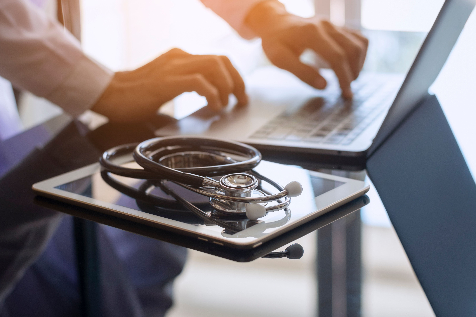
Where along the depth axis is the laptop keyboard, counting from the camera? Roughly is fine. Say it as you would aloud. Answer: seven hundred seventy-five millimetres
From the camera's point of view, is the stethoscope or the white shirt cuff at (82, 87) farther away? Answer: the white shirt cuff
